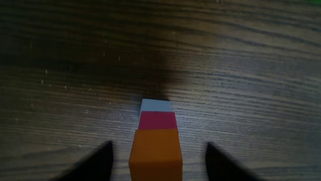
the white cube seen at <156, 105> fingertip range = 4.8 cm.
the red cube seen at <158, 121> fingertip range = 1.9 cm.
